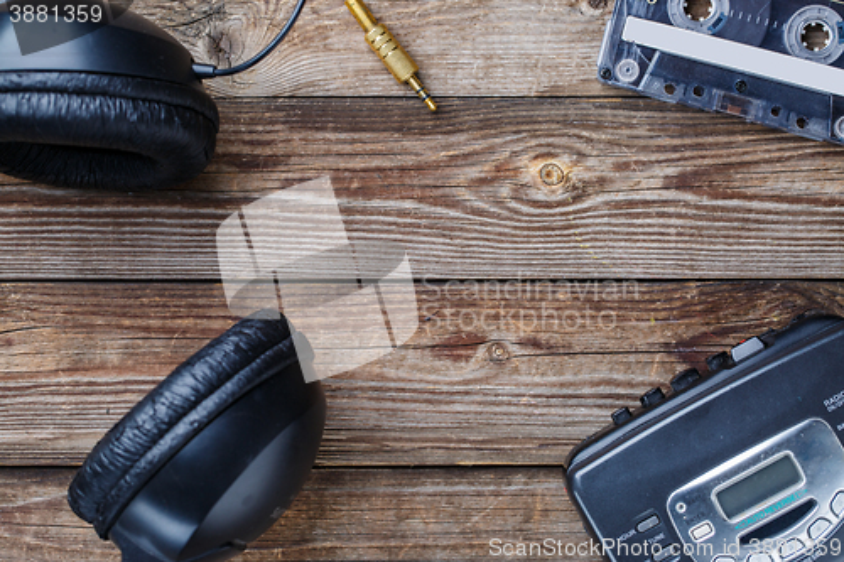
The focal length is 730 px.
Which is nearer in depth, the lcd display or the spot at (723, 302)? The lcd display is closer.
What's the distance to the headphone ear cup seen at (178, 416) from the camera position in millimetres? About 221 mm from the camera.
Compute the norm of the vector from the headphone ear cup seen at (178, 416) to the spot at (723, 302). In millimetres, please. Looks like 207 mm.
Depth of the spot at (41, 434) from the viewer in millimetres? 293 mm.
